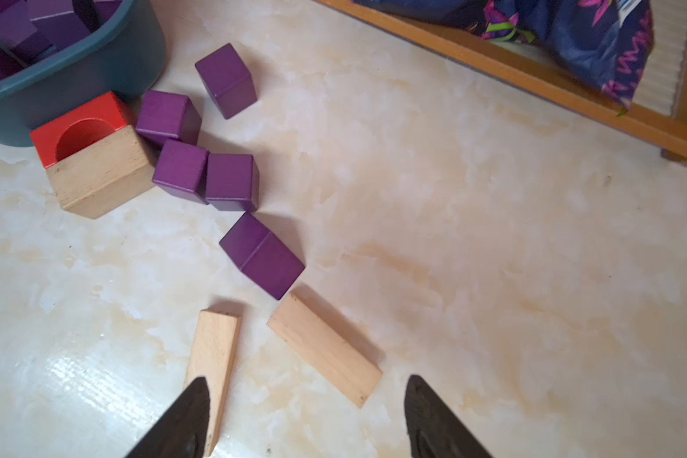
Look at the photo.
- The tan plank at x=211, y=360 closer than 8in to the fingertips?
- Yep.
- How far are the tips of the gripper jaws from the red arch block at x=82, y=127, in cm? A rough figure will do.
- Approx. 21cm.
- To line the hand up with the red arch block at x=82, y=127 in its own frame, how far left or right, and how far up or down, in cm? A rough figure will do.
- 15cm left, 6cm up.
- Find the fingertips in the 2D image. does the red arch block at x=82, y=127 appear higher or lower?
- Higher.
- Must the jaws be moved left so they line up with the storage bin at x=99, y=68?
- Yep.
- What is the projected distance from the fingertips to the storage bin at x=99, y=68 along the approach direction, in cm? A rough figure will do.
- Approx. 14cm.
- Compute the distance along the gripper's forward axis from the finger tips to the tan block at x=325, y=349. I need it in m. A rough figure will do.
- Approx. 0.07m.
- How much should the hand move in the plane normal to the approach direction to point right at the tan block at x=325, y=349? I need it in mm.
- 13mm right, 59mm down.
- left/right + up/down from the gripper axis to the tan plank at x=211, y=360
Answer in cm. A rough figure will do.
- 6cm left, 6cm down.
